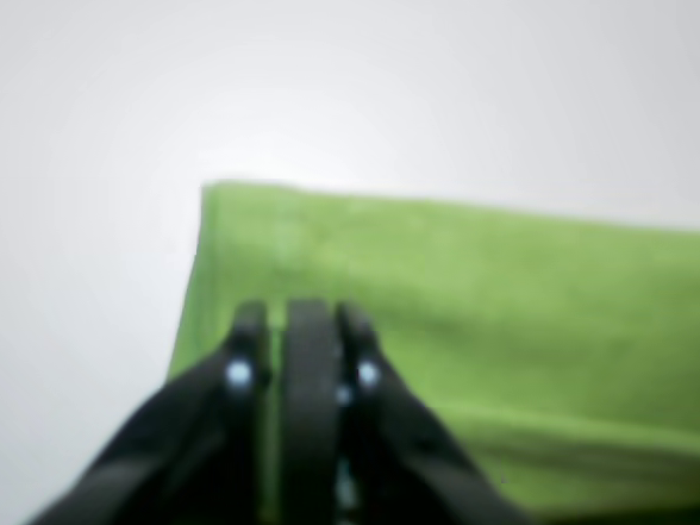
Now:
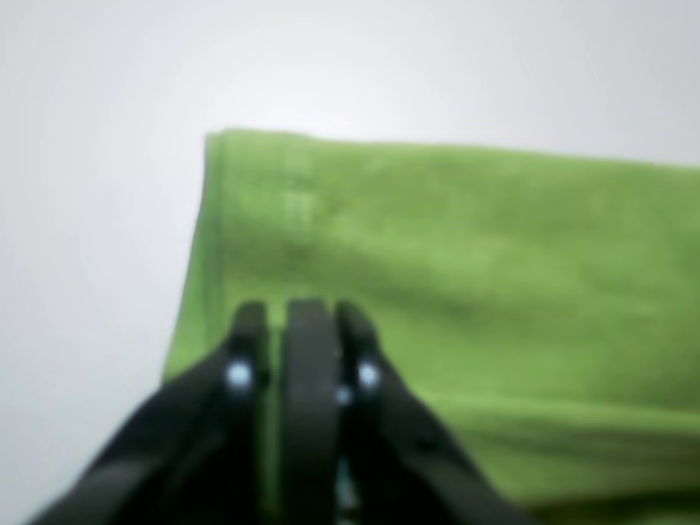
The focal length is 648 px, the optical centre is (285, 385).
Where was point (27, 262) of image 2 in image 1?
out of view
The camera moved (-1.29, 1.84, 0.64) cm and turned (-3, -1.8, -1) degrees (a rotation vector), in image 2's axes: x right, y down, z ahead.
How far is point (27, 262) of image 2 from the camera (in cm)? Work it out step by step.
Same point in image 1: out of view, so can't triangulate
Depth ≈ 17.3 cm
